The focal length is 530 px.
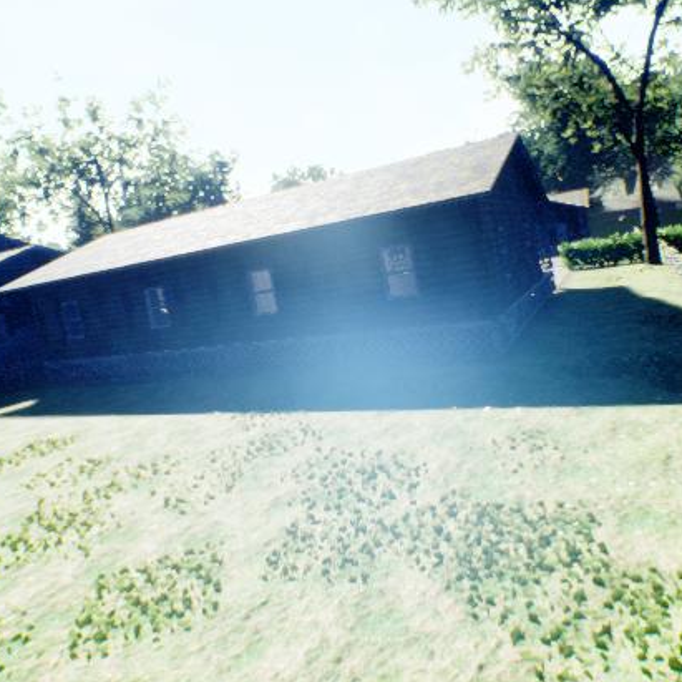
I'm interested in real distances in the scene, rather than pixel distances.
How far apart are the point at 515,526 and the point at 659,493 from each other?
187cm

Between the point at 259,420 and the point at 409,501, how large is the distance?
19.8ft

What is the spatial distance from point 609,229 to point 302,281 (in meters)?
72.1

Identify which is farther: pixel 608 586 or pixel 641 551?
pixel 641 551

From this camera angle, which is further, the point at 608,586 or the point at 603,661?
the point at 608,586

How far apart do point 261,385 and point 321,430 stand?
5755mm

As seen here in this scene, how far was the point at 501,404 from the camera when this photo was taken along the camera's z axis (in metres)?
10.9

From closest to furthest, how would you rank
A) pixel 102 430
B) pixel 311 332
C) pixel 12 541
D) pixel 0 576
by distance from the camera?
pixel 0 576, pixel 12 541, pixel 102 430, pixel 311 332

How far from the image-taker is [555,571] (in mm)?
5564

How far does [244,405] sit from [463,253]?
23.9ft

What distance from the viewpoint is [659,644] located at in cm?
446

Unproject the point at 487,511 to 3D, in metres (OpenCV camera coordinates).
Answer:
(1.81, 2.08, 6.81)

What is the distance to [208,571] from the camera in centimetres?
676

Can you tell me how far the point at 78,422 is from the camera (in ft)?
52.8

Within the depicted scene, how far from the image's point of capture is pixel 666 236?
1287 inches

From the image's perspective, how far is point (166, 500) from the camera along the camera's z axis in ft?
29.8

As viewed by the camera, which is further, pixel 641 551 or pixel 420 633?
pixel 641 551

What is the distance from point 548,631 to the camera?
4.71 m

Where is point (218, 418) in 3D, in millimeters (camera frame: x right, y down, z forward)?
(-3081, 1885, 13683)

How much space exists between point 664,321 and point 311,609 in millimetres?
14515

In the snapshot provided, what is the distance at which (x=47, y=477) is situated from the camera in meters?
11.5

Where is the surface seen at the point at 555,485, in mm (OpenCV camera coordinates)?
(2857, 1883, 7269)

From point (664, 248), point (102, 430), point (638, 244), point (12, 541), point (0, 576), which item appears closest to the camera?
point (0, 576)
